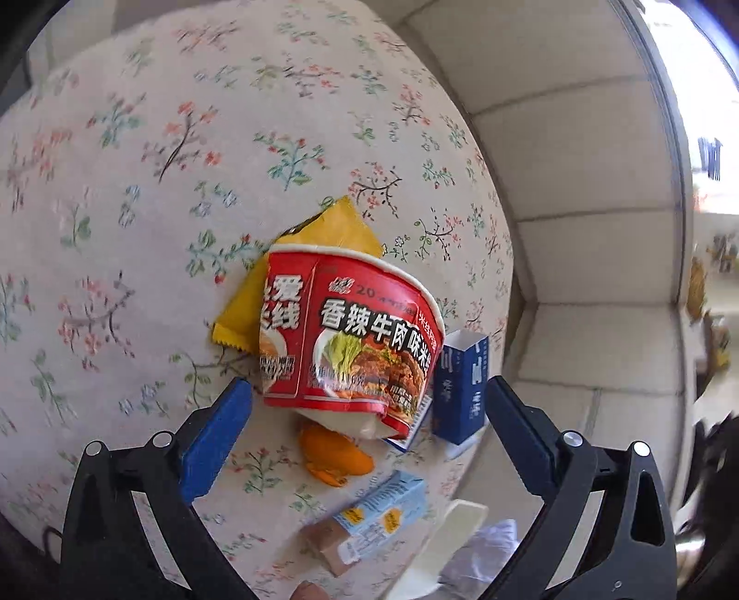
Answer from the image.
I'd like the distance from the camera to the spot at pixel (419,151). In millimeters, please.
241 mm
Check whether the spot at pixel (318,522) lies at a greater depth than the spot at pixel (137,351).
yes
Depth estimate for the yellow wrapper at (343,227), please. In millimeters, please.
180 mm
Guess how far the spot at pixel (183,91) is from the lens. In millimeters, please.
111 mm
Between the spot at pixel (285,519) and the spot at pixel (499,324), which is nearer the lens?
the spot at pixel (285,519)
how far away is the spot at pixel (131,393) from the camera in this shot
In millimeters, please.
106 mm
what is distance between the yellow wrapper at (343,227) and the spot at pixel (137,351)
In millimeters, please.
146 mm
